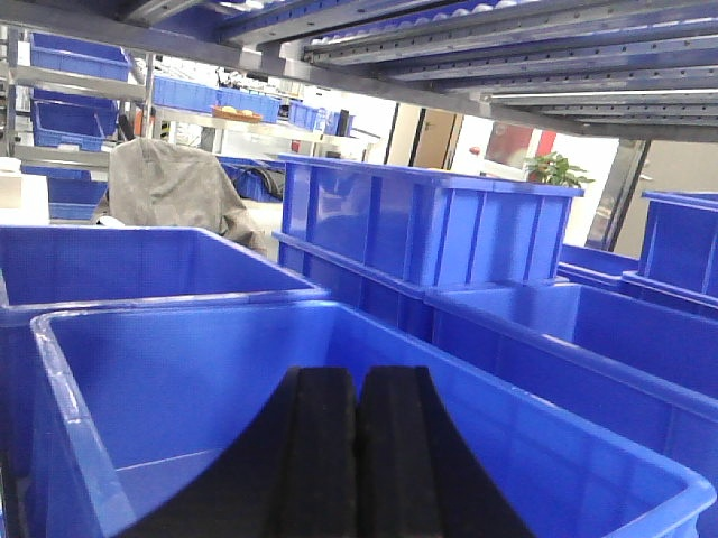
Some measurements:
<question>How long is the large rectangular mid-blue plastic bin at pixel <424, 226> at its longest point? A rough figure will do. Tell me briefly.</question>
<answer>I'd guess 500mm.</answer>
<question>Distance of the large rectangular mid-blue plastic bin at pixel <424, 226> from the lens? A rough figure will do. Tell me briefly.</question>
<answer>Roughly 768mm from the viewpoint.</answer>
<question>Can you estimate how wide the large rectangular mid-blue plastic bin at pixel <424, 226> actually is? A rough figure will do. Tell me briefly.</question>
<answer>My estimate is 160mm.</answer>
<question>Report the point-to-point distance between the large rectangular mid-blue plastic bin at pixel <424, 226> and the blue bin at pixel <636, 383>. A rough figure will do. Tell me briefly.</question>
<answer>My estimate is 334mm.</answer>
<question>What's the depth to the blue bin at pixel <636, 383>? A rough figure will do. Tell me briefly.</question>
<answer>Depth: 520mm.</answer>
